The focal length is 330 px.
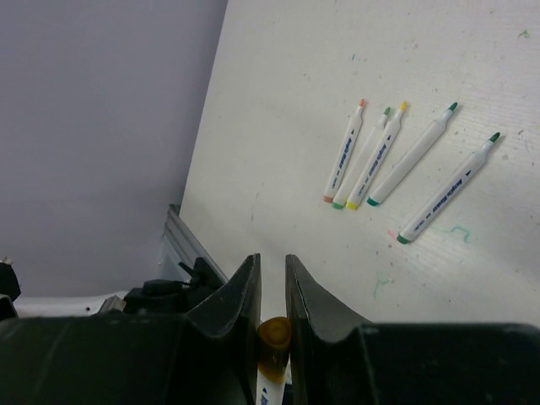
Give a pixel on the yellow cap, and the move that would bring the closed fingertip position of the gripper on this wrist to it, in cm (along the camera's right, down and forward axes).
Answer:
[276, 337], offset (0.1, 2.2, -4.7)

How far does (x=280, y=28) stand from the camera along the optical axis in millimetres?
468

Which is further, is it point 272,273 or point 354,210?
point 272,273

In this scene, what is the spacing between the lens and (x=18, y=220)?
1.952 ft

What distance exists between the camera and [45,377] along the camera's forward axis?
3.0cm

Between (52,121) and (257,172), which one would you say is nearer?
(257,172)

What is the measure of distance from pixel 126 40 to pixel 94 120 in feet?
0.492

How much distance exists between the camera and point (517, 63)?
234 mm

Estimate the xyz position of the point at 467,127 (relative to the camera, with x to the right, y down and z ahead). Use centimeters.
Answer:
(15.0, -6.3, 25.8)

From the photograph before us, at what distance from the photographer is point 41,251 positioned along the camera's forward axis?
0.639 metres

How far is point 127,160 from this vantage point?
65.6cm

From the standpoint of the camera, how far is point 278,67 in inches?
18.27

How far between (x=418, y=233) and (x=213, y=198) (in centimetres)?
39.7

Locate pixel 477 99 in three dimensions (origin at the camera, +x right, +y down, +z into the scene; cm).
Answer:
(15.5, -8.3, 25.4)

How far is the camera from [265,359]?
102mm

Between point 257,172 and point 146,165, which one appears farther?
point 146,165

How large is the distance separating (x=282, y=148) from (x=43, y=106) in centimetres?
41.8

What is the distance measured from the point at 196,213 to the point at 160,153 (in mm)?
153
